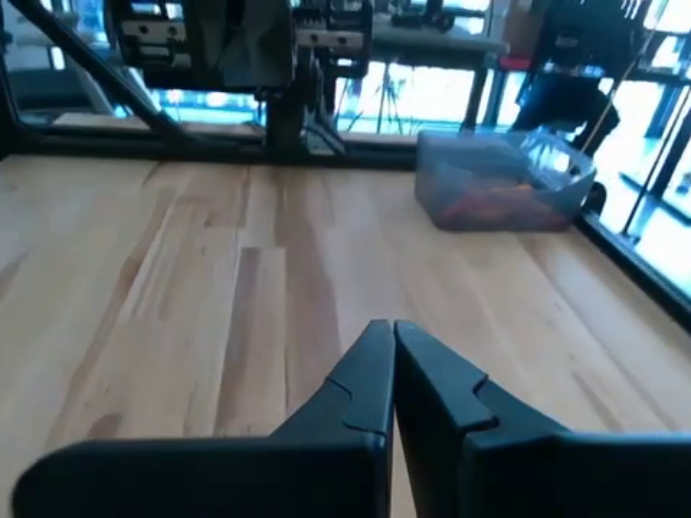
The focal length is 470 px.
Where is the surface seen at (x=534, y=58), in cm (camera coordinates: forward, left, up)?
(219.2, -89.9, 95.3)

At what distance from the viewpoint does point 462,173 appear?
51.1 centimetres

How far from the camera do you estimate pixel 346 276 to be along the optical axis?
448mm

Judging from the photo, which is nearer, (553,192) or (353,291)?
(353,291)

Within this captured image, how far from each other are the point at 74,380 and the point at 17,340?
66 mm

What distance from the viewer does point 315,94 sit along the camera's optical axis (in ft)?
2.077

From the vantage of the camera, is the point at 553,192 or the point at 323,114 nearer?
the point at 553,192

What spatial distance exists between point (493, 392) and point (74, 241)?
48.2 cm

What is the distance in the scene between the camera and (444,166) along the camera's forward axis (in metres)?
0.518

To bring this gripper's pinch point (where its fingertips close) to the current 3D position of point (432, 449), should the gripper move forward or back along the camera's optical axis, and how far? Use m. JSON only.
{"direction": "back", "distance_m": 0.036}

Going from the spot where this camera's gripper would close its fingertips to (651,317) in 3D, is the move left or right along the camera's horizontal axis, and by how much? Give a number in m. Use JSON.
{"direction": "right", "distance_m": 0.279}

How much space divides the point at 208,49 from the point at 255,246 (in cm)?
21.1

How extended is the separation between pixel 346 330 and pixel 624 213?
9.808 feet

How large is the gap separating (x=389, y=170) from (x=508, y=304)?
32.4 cm

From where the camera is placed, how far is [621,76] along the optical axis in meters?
2.219

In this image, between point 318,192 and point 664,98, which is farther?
point 664,98

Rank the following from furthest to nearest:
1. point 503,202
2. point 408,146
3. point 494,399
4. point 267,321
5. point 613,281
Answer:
point 408,146, point 503,202, point 613,281, point 267,321, point 494,399

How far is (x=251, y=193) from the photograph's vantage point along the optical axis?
582mm

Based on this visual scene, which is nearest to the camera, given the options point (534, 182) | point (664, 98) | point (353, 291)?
point (353, 291)

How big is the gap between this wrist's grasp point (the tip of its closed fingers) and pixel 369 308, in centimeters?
30.2

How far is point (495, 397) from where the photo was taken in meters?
0.068

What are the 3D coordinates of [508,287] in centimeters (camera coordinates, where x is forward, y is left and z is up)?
(45.8, -16.2, -2.8)

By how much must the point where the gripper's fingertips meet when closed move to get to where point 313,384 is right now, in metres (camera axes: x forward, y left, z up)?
(0.222, 0.035, -0.070)

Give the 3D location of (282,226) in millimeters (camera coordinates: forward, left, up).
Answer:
(518, 68, 36)

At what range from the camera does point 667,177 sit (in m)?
2.998

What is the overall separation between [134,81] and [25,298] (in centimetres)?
33.9

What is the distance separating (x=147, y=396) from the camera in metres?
0.310
